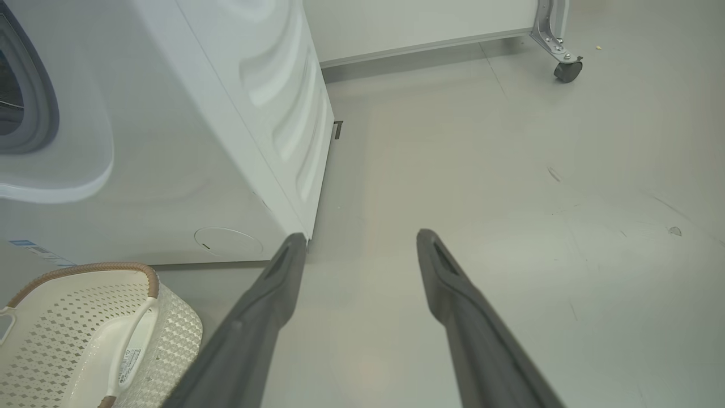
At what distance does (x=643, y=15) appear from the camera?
86.6cm

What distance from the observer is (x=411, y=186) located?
0.581m

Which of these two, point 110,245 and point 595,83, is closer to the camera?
point 110,245

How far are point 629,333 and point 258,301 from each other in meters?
0.493

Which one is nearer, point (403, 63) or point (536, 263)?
point (536, 263)

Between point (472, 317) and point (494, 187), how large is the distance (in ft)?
1.706

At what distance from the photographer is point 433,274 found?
9.4 centimetres

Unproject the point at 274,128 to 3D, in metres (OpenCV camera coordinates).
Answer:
(-0.122, -0.107, 0.396)

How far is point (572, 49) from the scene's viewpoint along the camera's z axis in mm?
796

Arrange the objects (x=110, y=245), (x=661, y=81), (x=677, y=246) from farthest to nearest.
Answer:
(x=661, y=81), (x=110, y=245), (x=677, y=246)

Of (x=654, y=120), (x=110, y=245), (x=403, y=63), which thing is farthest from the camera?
(x=403, y=63)

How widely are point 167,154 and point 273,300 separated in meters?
0.299

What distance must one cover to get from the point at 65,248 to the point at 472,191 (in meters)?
0.781

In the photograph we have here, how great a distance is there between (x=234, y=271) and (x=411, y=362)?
1.162 feet

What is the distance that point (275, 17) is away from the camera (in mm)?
414

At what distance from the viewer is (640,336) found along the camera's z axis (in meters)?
0.349

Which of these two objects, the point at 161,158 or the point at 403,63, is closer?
the point at 161,158

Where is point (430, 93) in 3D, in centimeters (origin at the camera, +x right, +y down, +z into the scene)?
(19.2, -31.1, 78.3)

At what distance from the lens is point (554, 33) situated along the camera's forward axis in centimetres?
76.5

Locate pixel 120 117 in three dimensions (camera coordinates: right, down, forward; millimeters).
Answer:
(-232, -84, 264)

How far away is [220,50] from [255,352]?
316 mm

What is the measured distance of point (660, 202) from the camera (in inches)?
18.04

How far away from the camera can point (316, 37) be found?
0.789 metres
